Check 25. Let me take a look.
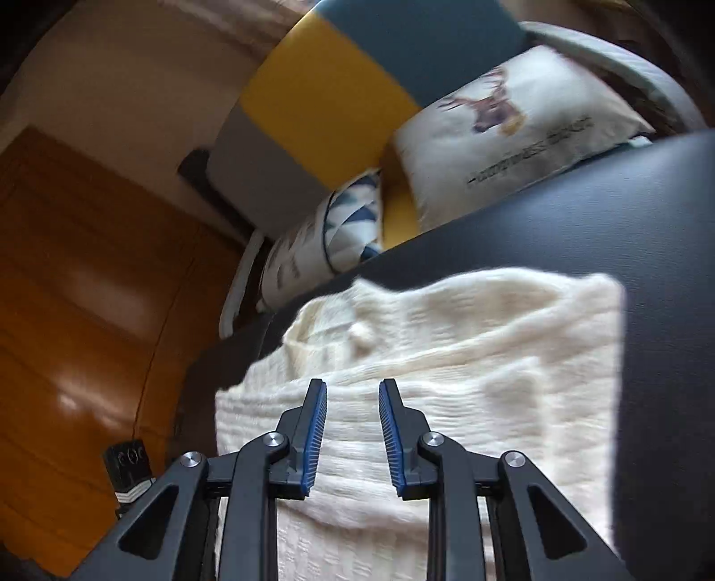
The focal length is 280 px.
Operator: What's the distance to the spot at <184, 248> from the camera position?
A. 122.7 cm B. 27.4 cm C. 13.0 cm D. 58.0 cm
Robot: A. 122.7 cm
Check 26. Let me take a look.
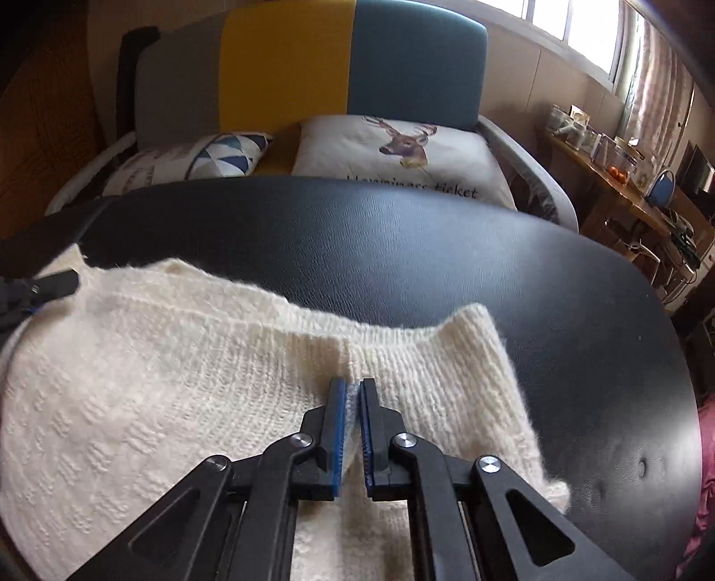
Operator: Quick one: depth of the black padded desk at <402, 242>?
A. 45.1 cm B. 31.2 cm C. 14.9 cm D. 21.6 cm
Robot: D. 21.6 cm
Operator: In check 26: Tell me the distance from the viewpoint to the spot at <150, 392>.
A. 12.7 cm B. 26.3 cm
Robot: A. 12.7 cm
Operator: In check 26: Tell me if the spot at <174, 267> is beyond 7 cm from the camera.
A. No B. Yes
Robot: B. Yes
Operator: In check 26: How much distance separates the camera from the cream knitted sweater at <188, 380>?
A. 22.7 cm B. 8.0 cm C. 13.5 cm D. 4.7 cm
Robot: C. 13.5 cm
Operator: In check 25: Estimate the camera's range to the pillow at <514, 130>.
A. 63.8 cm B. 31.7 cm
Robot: B. 31.7 cm
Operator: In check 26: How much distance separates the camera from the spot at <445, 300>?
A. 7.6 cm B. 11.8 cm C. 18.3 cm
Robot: C. 18.3 cm
